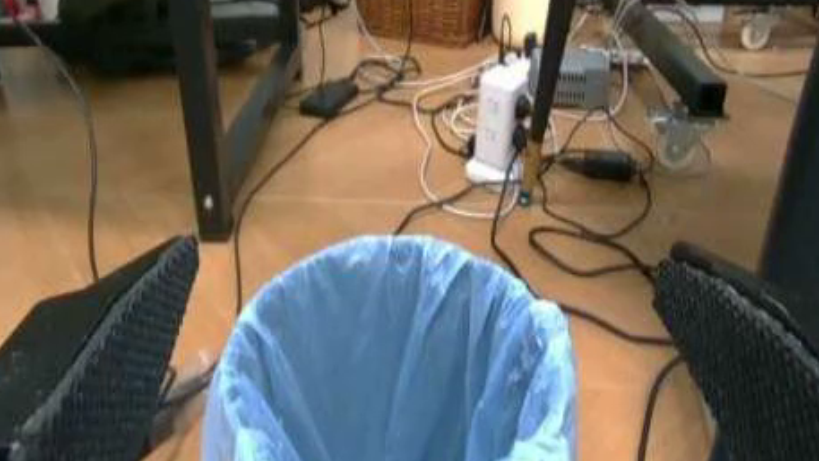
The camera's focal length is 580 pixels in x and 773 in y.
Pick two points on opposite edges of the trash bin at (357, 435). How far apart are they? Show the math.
True size ≈ 23.2 cm
Opposite edges: (201, 433), (575, 438)
Apparent size = √((575 - 201)² + (438 - 433)²) = 374 px
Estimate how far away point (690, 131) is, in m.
1.109
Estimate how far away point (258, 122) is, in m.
1.209
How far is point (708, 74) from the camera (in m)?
1.106
